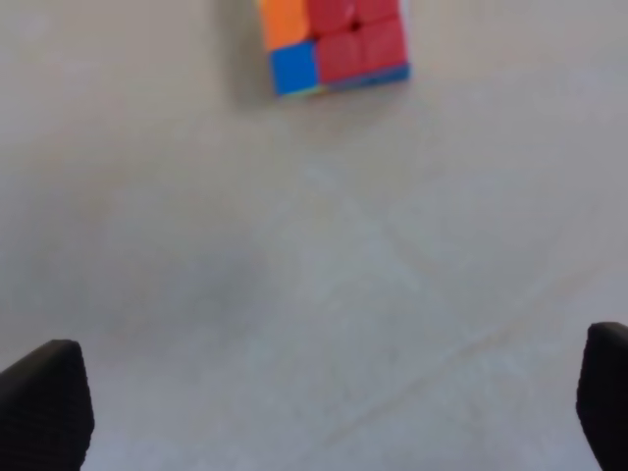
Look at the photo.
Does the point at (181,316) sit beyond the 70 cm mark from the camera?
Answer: Nope
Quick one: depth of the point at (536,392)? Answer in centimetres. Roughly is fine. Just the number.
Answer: 30
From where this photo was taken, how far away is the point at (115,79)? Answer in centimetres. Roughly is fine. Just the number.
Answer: 32
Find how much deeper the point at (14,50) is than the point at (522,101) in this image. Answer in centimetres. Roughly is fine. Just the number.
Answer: 5
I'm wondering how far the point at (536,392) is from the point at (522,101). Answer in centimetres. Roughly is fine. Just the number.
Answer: 14
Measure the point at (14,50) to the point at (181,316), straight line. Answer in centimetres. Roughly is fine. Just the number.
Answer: 17
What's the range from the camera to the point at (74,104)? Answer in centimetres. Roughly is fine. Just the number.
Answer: 33
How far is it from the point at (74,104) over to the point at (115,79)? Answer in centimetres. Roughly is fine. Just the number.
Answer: 3
